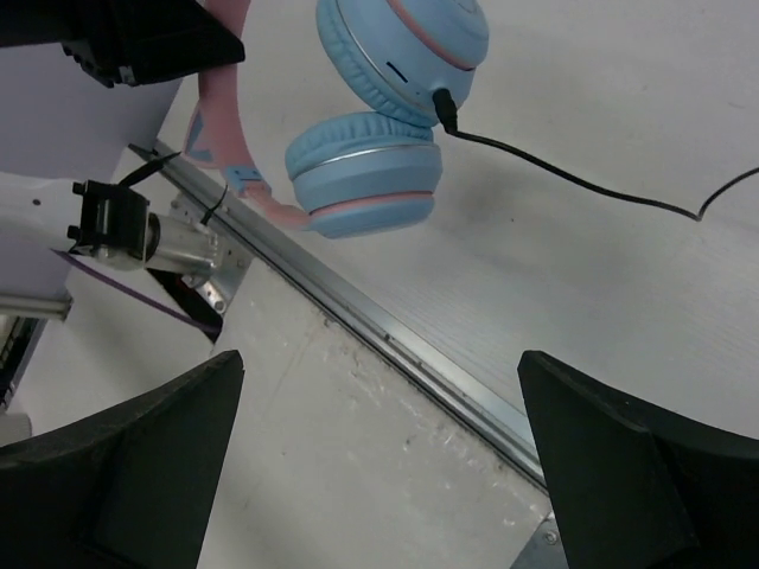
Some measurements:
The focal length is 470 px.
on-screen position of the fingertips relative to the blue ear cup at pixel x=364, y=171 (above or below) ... below
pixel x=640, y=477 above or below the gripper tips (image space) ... below
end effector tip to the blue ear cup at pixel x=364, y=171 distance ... 4.1 in
